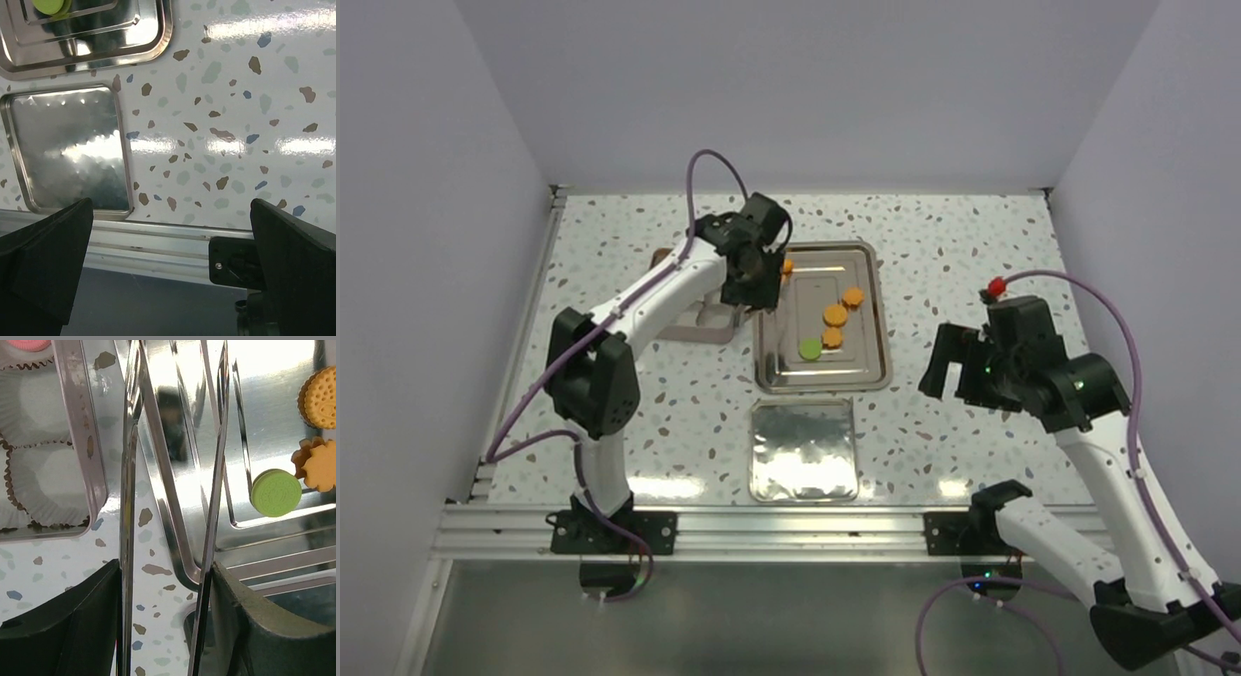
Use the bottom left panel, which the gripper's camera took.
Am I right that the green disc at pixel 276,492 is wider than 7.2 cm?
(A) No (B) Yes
(A) No
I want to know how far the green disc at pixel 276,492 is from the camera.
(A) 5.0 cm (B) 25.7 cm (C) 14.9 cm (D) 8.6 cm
(B) 25.7 cm
